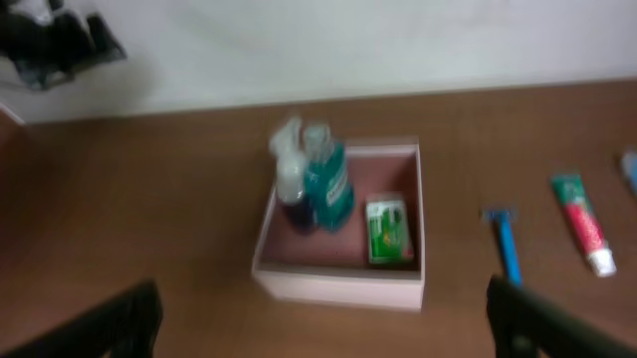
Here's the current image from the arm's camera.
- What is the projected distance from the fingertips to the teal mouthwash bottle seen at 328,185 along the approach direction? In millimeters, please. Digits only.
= 291
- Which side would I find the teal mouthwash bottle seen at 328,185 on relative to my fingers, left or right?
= right
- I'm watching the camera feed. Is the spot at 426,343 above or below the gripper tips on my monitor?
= below
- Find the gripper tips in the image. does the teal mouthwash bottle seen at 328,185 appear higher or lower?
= higher
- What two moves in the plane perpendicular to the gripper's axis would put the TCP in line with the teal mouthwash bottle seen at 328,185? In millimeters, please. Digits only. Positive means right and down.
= (15, 104)
